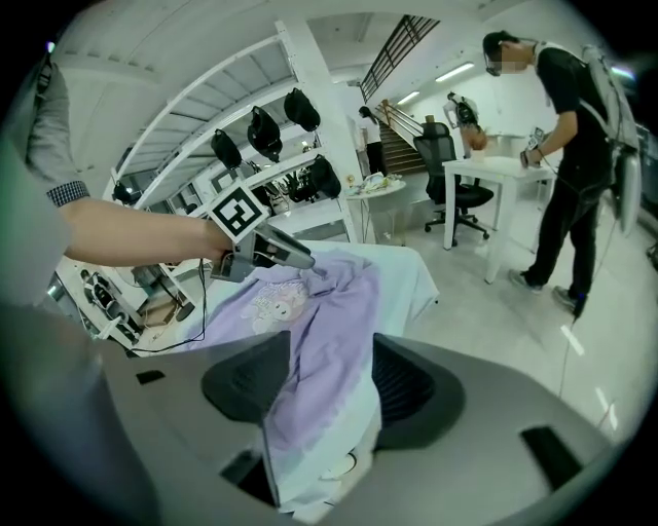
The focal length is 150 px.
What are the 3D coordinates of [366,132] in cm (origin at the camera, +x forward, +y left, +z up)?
(246.1, -68.1, 249.4)

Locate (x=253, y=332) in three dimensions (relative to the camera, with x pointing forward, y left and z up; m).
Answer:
(0.321, 0.182, -0.168)

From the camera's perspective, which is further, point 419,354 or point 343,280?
point 343,280

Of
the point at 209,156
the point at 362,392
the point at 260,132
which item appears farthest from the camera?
the point at 209,156

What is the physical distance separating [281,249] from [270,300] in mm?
218

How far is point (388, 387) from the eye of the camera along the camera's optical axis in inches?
2.71

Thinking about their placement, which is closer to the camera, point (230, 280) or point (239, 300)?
point (230, 280)

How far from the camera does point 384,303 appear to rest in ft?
0.942

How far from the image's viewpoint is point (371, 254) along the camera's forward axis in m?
0.432

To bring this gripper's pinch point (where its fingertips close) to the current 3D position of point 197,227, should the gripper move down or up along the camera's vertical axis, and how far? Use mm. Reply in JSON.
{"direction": "up", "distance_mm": 107}

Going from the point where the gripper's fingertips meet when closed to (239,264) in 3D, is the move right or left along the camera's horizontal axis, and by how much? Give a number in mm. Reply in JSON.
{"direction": "left", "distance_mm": 144}

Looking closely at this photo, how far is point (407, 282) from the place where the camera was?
0.310 meters

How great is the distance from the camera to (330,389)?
0.612 feet

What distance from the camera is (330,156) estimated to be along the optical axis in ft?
2.636

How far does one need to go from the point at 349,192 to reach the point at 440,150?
112.4 centimetres

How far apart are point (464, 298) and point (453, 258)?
17.31 inches

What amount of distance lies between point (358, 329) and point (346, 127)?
1435 mm

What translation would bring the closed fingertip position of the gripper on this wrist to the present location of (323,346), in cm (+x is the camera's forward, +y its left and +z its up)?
(12.9, 0.6, -8.8)

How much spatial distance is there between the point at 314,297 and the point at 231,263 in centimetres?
19.7

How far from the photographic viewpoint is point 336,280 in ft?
1.231

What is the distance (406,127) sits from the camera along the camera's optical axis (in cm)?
327.9

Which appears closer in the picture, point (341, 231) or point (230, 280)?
point (230, 280)

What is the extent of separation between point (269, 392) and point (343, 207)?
101.8 centimetres

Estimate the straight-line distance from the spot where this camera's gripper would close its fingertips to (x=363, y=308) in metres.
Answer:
0.198

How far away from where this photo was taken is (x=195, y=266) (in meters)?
1.192

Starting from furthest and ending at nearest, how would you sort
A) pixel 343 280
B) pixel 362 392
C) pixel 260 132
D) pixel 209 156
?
pixel 209 156, pixel 260 132, pixel 343 280, pixel 362 392

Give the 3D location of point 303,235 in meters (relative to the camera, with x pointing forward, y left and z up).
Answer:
(1.780, 0.321, 0.290)
